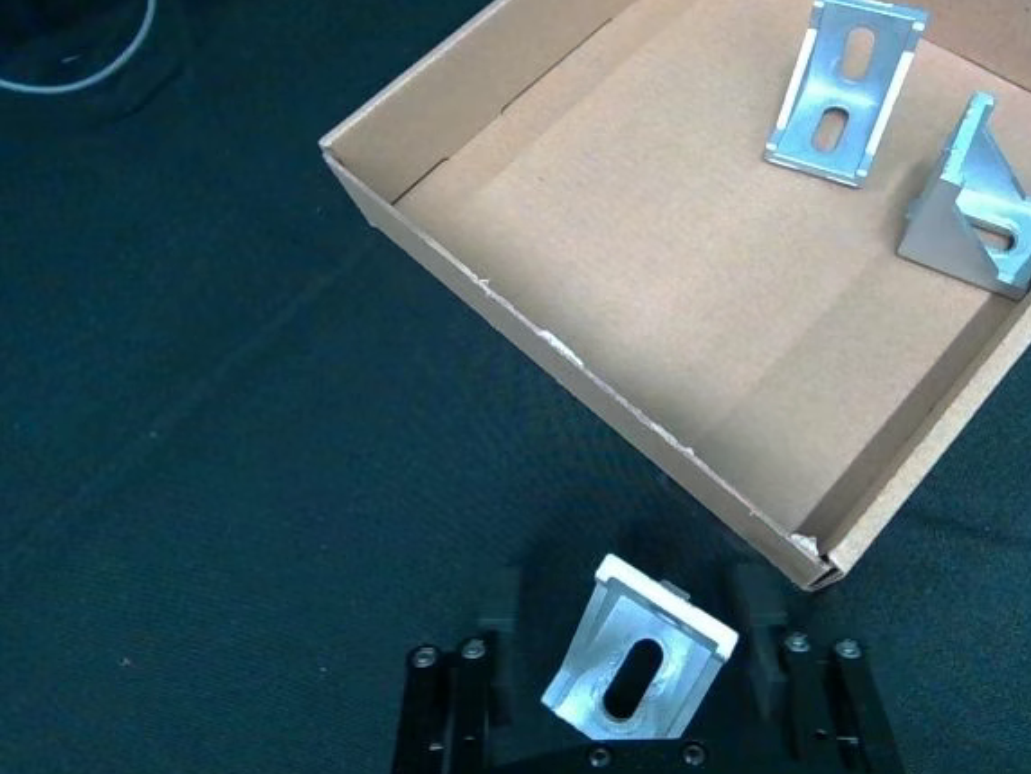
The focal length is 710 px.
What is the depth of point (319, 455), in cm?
22.9
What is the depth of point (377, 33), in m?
0.31
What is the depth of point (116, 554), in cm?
22.3
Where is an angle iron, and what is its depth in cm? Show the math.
Position in the image: (629, 675)
Edge pixels: (575, 632), (702, 698)
Apparent size = √((702 - 575)² + (698 - 632)²) = 143 px
Actual size ≈ 3.5 cm
Distance = focal length × actual size / apparent size = 710 × 3.5 / 143 = 17.4 cm
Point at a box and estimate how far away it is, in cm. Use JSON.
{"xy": [527, 332], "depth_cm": 20.5}
